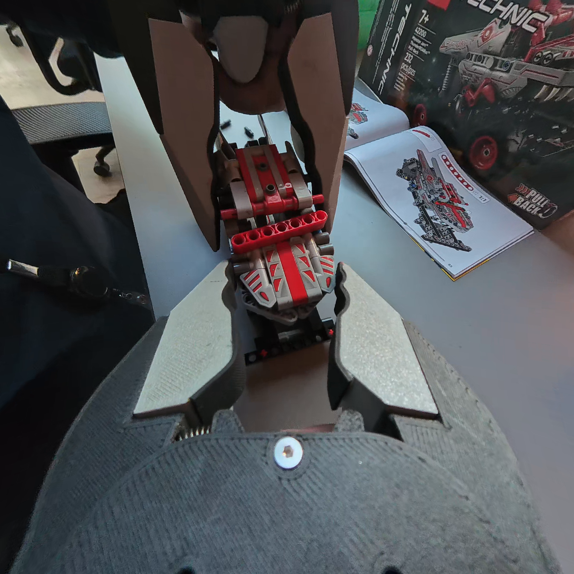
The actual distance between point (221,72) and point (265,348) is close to 17 cm.
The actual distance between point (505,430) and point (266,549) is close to 20 cm.
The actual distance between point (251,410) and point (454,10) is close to 42 cm.
